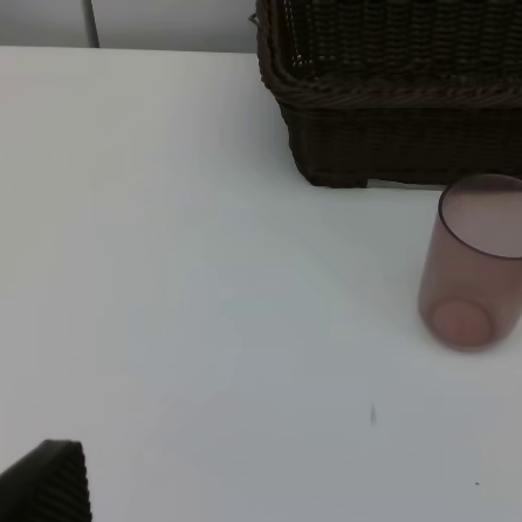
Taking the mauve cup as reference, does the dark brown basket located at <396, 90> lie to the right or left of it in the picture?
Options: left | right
left
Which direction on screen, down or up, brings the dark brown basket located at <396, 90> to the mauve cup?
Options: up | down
down
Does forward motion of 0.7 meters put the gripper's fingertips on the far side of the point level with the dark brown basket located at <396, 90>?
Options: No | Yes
Yes
